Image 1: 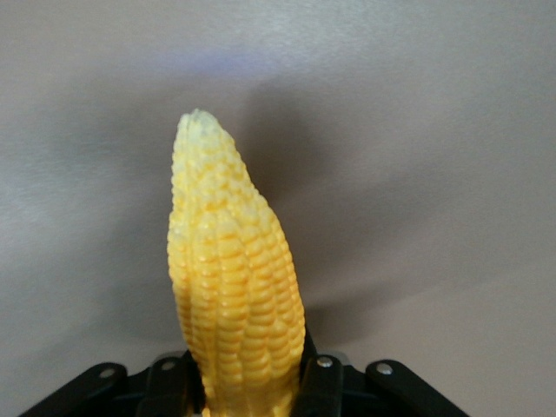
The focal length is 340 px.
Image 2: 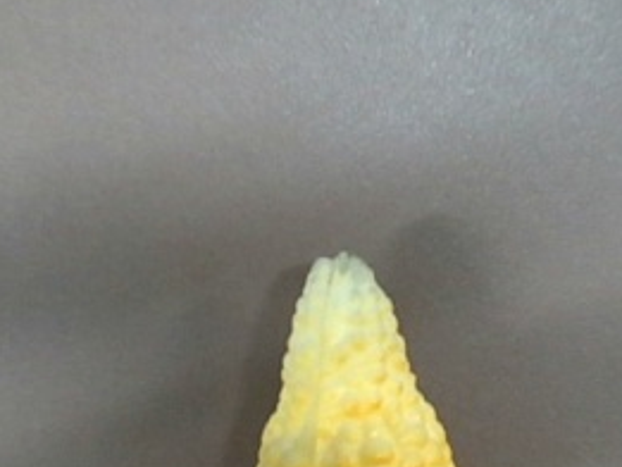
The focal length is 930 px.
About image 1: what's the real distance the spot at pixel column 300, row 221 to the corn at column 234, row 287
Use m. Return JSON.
{"value_m": 0.050}

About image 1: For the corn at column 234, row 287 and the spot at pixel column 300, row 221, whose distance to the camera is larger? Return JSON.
{"value": "spot at pixel column 300, row 221"}

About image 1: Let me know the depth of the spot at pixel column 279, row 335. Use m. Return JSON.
{"value_m": 0.111}

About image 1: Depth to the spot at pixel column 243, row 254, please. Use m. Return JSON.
{"value_m": 0.102}

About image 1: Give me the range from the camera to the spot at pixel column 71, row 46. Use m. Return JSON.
{"value_m": 0.116}

